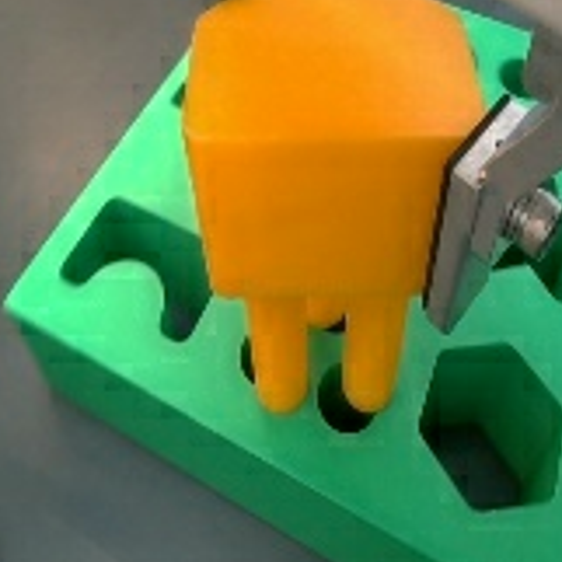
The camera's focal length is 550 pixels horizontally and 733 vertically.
Between the spot at pixel (378, 410) and the spot at pixel (64, 75), what's closest to the camera? Answer in JSON.
Answer: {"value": "spot at pixel (378, 410)"}
I need to know which of the spot at pixel (235, 410) and the spot at pixel (305, 197) is farther from the camera. Answer in JSON.
Answer: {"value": "spot at pixel (235, 410)"}
Where along the depth axis is the spot at pixel (392, 476), counting from the camera in centimetres? Answer in JSON.
Answer: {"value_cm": 17.8}
Which one is less deep in the scene, the spot at pixel (207, 556) or the spot at pixel (207, 179)? Answer in JSON.
Answer: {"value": "spot at pixel (207, 179)"}
If I drew a straight line from the spot at pixel (207, 556) to the spot at pixel (207, 179), how long would it be in centimetres? Answer in JSON.
Answer: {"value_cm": 14.1}
